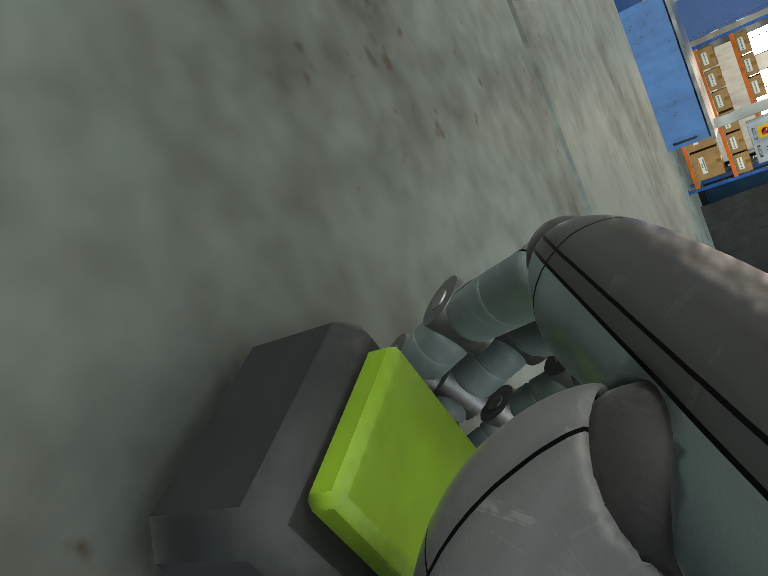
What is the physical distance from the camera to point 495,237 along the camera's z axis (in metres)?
0.418

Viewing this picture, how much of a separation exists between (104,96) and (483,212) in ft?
0.875

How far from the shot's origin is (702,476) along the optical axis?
2.78 inches

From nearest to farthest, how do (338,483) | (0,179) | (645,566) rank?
1. (645,566)
2. (338,483)
3. (0,179)

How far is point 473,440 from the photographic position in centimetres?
22.2

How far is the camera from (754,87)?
7793 millimetres

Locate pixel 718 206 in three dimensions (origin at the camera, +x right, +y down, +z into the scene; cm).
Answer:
(488.2, -118.9, 911.4)

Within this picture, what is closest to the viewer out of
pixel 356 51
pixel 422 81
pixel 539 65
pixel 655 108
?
pixel 356 51

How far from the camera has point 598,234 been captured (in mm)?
120

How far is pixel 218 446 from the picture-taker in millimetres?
163

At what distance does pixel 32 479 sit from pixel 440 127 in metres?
0.310

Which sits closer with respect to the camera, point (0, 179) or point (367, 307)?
point (0, 179)

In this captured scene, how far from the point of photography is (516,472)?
88 millimetres

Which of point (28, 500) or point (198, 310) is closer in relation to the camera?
point (28, 500)

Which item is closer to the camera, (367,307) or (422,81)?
(367,307)

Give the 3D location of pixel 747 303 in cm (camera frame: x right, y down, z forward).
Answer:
(4.9, 0.2, 8.3)

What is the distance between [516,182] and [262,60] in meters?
0.265

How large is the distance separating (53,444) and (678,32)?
3.946 m

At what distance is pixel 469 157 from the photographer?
419 mm

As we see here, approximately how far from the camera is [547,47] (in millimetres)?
678

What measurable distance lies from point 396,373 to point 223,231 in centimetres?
9.3

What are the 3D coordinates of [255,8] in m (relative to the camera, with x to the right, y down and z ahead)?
(-0.056, -0.121, 0.271)

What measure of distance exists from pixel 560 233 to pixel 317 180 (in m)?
0.161
